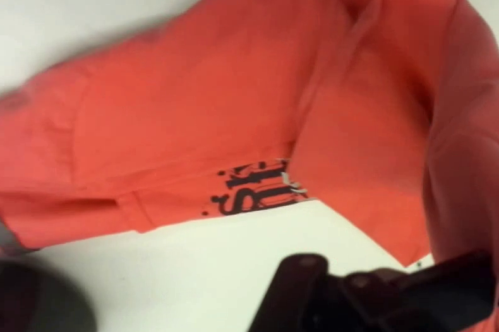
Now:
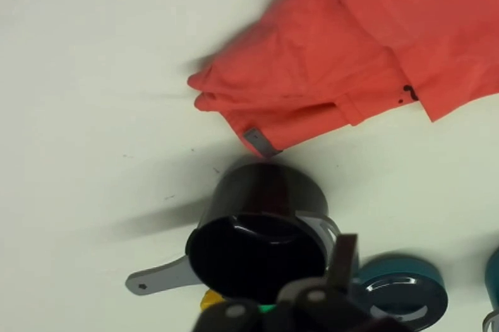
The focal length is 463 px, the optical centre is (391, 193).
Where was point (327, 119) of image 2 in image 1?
[104, 220]
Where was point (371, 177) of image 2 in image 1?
[166, 299]
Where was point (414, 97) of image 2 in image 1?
[222, 211]
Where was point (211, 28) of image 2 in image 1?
out of view
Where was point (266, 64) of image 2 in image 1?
[12, 139]
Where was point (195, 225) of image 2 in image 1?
out of view
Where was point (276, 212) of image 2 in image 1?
out of view
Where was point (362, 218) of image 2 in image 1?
out of view
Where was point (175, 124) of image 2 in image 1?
out of view
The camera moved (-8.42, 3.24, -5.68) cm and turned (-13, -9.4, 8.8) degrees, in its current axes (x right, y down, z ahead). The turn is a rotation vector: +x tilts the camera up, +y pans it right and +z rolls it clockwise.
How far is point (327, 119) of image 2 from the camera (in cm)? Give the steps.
Same point in image 1: (104, 220)
Lens distortion: small
With the camera's turn undone = (104, 220) rotated by (13, 9.4, -8.8) degrees = (199, 151)
Shift in x = 199 - 327 = -128 px
Pixels from centre = 199 - 391 = -192 px
Depth = (focal length * move right - pixels from centre * move ahead) / shift = (463 * (-8.42) - (-192) * (-5.68)) / (-128) = (-3898.46 - 1090.56) / (-128) = -4989.02 / (-128) = 39.0 cm
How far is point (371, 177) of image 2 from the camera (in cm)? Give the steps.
Same point in image 1: (166, 299)
Lens distortion: small
With the camera's turn undone = (166, 299) rotated by (13, 9.4, -8.8) degrees = (268, 214)
Shift in x = 268 - 371 = -103 px
Pixels from centre = 268 - 391 = -123 px
Depth = (focal length * move right - pixels from centre * move ahead) / shift = (463 * (-8.42) - (-123) * (-5.68)) / (-103) = (-3898.46 - 698.64) / (-103) = -4597.1 / (-103) = 44.6 cm
